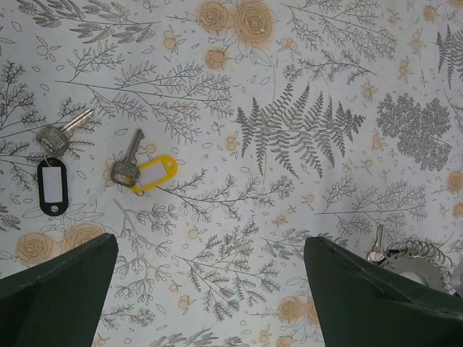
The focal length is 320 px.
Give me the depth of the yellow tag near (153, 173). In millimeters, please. 293 millimeters
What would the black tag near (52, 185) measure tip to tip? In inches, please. 1.9 inches
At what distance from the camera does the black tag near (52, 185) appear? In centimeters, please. 26.5 centimeters
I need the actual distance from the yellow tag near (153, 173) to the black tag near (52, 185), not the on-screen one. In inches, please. 3.3 inches
